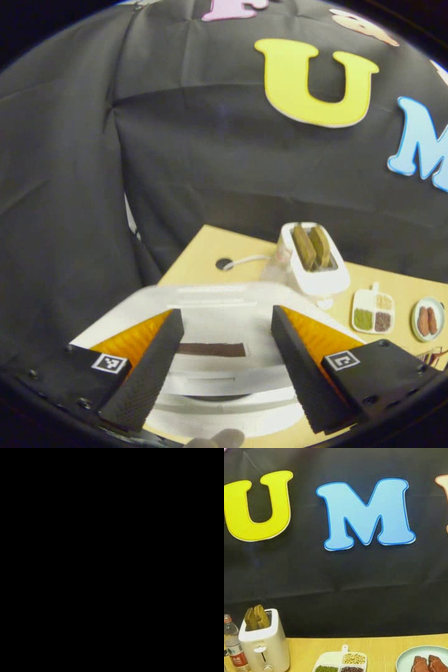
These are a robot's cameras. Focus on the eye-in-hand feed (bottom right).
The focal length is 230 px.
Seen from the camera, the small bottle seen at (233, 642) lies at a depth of 565mm.
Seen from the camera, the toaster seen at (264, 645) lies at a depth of 538mm.
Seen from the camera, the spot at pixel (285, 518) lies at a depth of 838mm.
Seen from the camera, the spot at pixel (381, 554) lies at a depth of 823mm.
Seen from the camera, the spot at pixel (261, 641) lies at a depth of 535mm.
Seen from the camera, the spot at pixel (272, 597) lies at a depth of 868mm.
